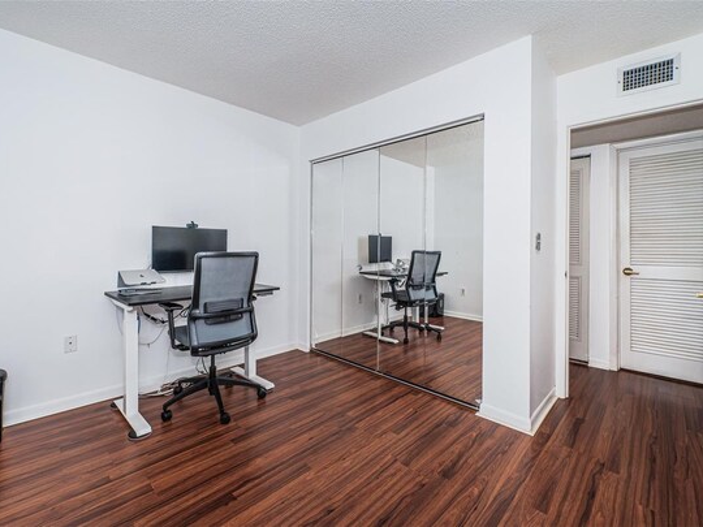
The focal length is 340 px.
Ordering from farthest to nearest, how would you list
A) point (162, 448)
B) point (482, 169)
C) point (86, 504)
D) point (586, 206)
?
1. point (586, 206)
2. point (482, 169)
3. point (162, 448)
4. point (86, 504)

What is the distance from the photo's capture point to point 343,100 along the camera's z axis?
330 centimetres

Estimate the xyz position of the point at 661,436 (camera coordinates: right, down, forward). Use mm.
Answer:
(1998, 1122, 2349)

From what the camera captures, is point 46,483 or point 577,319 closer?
point 46,483

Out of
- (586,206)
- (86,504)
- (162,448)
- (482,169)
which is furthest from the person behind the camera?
(586,206)

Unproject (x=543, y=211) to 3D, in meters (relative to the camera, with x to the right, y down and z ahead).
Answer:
(1.40, -0.38, 2.60)

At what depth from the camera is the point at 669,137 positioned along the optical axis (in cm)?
334

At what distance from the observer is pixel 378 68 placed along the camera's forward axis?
269 cm

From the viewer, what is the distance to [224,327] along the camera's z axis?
2.48 metres

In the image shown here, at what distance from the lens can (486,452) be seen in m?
2.11

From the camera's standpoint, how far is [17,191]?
2.17m

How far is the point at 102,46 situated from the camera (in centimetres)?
230

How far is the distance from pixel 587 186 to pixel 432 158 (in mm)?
1920

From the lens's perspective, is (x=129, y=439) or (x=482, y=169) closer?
(x=129, y=439)

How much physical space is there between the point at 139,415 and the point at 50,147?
2.02 meters

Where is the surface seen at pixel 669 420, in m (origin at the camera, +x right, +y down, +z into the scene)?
(2.23, 1.11, 2.56)

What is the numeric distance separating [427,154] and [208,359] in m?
2.81

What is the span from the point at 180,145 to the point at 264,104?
932 millimetres

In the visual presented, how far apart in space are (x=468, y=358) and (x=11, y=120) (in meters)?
3.74

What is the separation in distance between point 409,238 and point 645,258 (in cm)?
237

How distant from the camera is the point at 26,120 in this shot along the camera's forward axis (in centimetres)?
220

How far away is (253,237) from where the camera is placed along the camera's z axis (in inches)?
140

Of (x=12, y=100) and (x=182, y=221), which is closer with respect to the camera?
(x=12, y=100)
